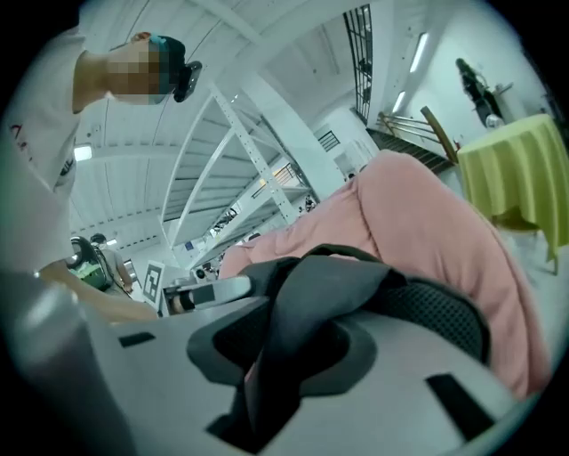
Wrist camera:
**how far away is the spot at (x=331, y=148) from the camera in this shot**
Close to 5.49 metres.

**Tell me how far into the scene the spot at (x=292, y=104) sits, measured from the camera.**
Somewhere near 4.00 metres.

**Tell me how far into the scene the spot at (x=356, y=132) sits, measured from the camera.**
Roughly 2.36 metres from the viewpoint.

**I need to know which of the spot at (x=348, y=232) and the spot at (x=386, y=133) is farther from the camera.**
The spot at (x=386, y=133).

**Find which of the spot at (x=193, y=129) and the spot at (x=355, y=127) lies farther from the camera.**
The spot at (x=355, y=127) is more distant.

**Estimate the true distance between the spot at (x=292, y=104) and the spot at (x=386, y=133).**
roughly 3.55 metres

